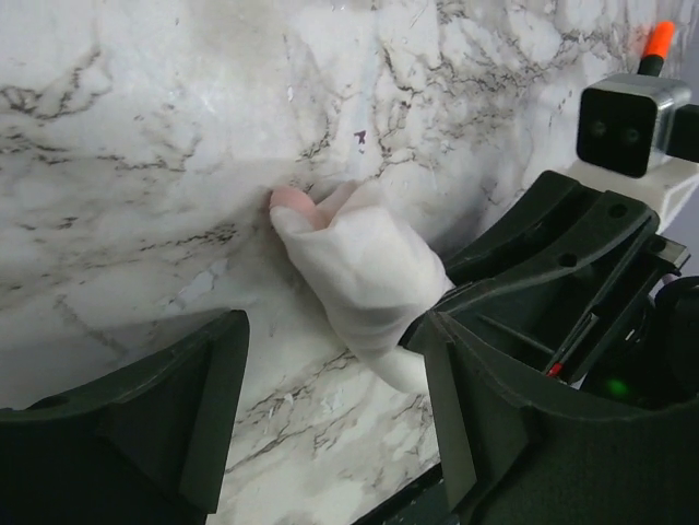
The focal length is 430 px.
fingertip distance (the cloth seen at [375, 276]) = 23mm
